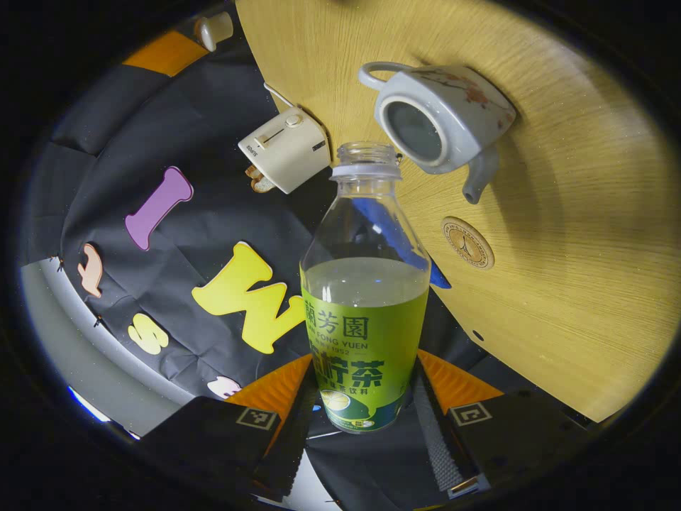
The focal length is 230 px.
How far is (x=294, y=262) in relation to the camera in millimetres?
637

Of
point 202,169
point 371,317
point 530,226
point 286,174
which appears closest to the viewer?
point 371,317

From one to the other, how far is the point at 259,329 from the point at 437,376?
2.266ft

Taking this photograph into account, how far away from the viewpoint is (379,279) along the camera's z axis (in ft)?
0.28

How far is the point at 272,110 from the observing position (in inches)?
19.78

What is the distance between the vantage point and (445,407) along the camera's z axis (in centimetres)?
6.7

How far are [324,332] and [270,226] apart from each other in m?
0.57

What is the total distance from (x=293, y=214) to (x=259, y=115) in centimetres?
36.5

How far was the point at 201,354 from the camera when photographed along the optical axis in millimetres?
697

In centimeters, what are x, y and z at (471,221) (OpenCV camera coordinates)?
(17.2, -5.3, 25.8)

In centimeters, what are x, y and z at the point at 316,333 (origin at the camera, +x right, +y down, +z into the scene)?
(-1.2, 4.1, 10.0)

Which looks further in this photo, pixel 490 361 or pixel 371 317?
pixel 490 361

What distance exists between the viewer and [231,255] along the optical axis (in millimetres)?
624

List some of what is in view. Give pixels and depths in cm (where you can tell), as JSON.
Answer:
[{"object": "teapot", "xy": [439, 118], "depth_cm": 8.0}, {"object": "round coaster", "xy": [467, 243]}, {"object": "table", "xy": [580, 249]}, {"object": "water bottle", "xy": [366, 341]}]

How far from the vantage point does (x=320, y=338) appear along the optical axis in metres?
0.10

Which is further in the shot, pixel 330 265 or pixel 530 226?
pixel 530 226

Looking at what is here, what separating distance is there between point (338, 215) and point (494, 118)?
10.5 cm

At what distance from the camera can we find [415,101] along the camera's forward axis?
0.263 feet
